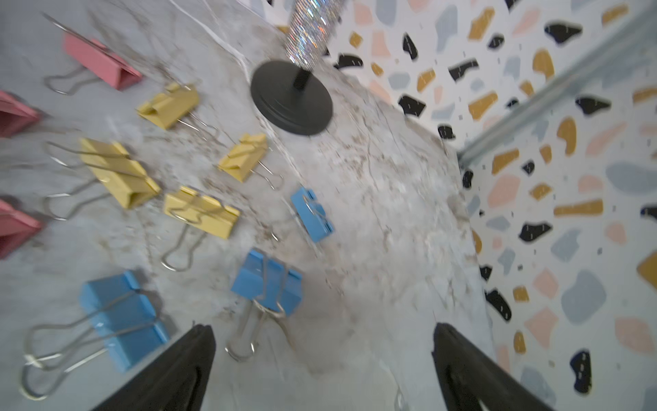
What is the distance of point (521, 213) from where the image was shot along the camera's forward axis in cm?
38.6

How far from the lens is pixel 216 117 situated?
0.807ft

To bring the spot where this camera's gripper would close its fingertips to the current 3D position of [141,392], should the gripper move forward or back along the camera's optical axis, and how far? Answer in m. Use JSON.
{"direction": "back", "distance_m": 0.033}

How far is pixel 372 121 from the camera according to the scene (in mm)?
382

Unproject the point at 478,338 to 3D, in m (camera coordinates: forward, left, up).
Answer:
(0.275, -0.185, -0.150)

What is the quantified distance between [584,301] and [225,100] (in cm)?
48.7

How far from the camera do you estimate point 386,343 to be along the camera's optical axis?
0.718ft

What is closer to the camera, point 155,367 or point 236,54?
point 155,367

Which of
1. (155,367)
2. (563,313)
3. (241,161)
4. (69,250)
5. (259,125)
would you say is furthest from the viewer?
(563,313)

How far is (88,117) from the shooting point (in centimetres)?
18.9

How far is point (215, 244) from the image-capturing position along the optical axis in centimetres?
19.1

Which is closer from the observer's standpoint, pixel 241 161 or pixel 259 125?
pixel 241 161

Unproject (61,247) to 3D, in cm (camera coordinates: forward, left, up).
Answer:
(14.8, 16.9, -2.6)

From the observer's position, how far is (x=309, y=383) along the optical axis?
0.578 feet

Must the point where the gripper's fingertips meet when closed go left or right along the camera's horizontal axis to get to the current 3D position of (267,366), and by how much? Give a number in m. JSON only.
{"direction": "left", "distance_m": 0.042}

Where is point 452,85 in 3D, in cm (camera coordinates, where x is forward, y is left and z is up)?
(42.9, -24.0, 20.6)

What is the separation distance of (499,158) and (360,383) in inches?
18.72

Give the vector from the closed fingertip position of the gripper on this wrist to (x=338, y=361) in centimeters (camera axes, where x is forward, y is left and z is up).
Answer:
(9.8, -1.2, -7.2)

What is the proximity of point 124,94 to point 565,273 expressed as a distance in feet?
1.800

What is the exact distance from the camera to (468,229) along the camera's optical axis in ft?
1.218

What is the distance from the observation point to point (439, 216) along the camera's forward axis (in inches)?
13.77

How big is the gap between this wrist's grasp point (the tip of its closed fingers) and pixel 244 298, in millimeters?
110

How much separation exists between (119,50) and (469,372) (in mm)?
352

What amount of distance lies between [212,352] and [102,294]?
3.54 inches

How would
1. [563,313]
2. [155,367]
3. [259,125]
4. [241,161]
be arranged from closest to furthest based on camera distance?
1. [155,367]
2. [241,161]
3. [259,125]
4. [563,313]

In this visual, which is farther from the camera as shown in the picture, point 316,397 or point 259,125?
point 259,125

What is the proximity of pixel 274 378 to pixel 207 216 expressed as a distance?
0.123m
